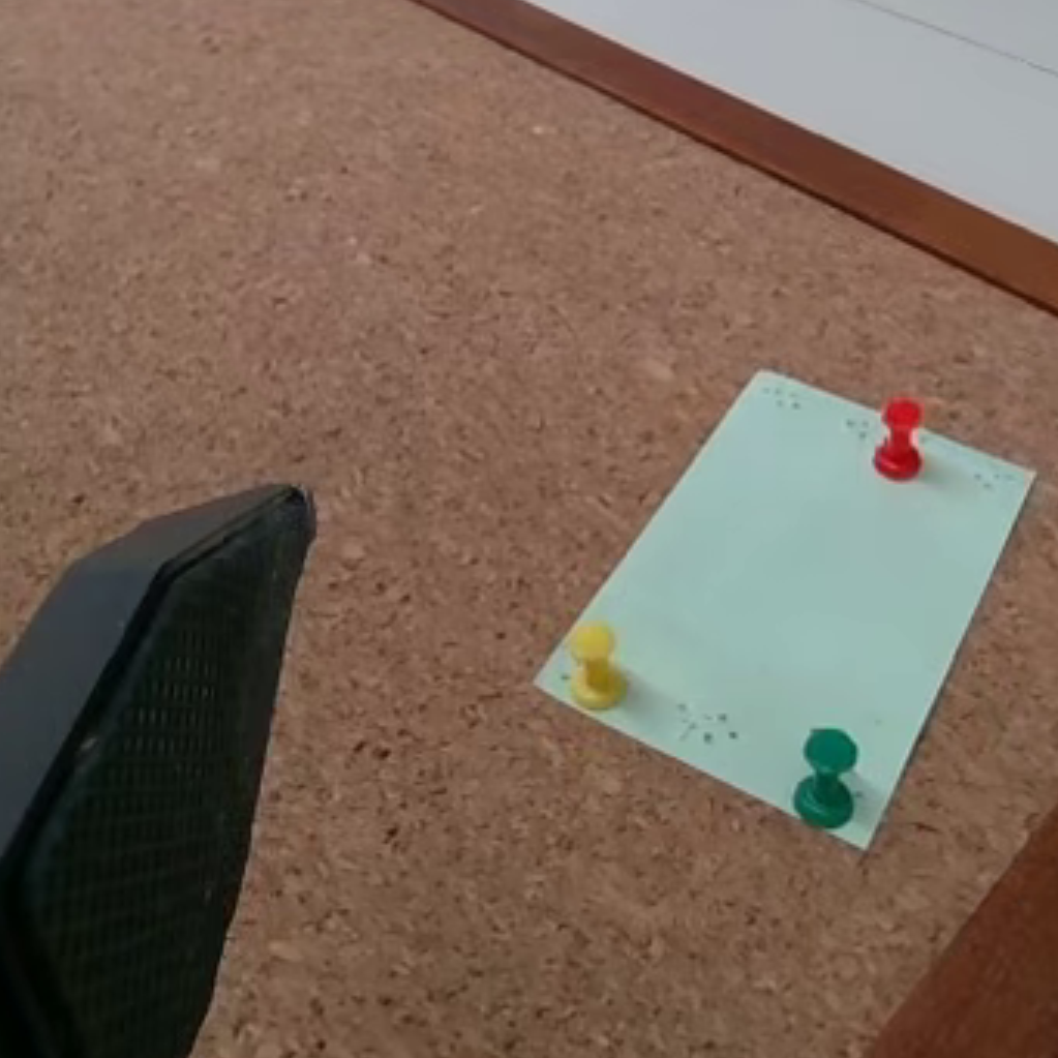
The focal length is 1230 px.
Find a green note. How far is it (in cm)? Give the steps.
Position in the image: (805, 600)
Opposite edges: (653, 516), (951, 663)
Apparent span = sqrt((951 - 653)^2 + (663 - 516)^2) = 332 px
Actual span ≈ 5.0 cm
Distance from the camera = focal length * actual span / apparent span = 1230 * 5.0 / 332 = 18.5 cm
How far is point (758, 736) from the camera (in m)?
0.166
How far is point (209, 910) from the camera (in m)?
0.078
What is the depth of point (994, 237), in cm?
24.3
